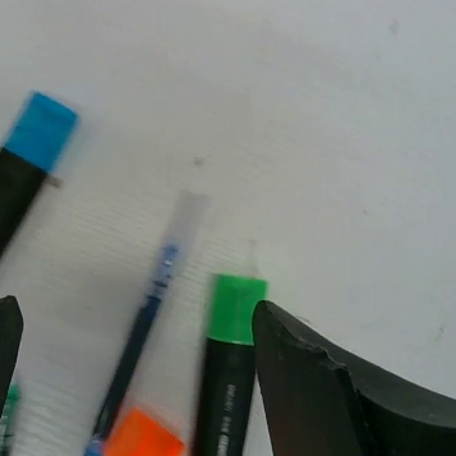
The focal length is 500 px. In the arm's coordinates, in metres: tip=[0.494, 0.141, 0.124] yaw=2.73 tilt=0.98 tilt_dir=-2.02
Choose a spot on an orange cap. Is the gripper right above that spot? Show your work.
Orange cap: at (143, 446)
Going straight down, the gripper lands at: (131, 308)
Gap right in the image ≈ 0.006 m
Gap up in the image ≈ -0.067 m
Image right, in the arm's axes = (cos(yaw), sin(yaw)) = (cos(2.73), sin(2.73)) = (-0.916, 0.400)
Image up, in the arm's axes = (-sin(yaw), cos(yaw)) = (-0.400, -0.916)
Move = gap right * image right + gap up * image up = 0.006 * (-0.916, 0.400) + (-0.067) * (-0.400, -0.916) = (0.021, 0.064) m
New position = tip + move = (0.494, 0.141) + (0.021, 0.064) = (0.515, 0.205) m
Distance to move = sqrt(0.021^2 + 0.064^2) = 0.067 m
Lined up (within 0.02 m)? 0.067 >= 0.02, so no
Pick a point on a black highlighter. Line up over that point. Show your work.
Black highlighter: at (228, 373)
Going straight down, the gripper lands at: (131, 308)
Gap right in the image ≈ 0.046 m
Gap up in the image ≈ -0.031 m
Image right, in the arm's axes = (cos(yaw), sin(yaw)) = (cos(2.73), sin(2.73)) = (-0.916, 0.400)
Image up, in the arm's axes = (-sin(yaw), cos(yaw)) = (-0.400, -0.916)
Move = gap right * image right + gap up * image up = 0.046 * (-0.916, 0.400) + (-0.031) * (-0.400, -0.916) = (-0.030, 0.047) m
New position = tip + move = (0.494, 0.141) + (-0.030, 0.047) = (0.464, 0.188) m
Distance to move = sqrt((-0.030)^2 + 0.047^2) = 0.056 m
Lined up to begin with (within 0.02 m)? 0.056 >= 0.02, so no
